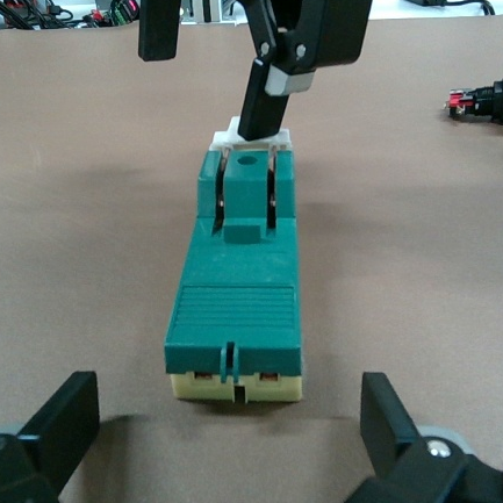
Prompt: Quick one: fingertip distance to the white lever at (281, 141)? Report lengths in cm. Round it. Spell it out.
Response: Twelve centimetres

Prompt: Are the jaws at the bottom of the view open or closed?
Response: The jaws are open, with a wide gap between them.

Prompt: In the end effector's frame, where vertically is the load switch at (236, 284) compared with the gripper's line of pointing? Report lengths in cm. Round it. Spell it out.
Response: Up four centimetres

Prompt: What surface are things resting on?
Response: They are resting on a flat, plain brownish-beige surface.

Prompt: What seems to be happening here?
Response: A black robotic gripper seems to be handling the white part at the far end of a teal and cream device.

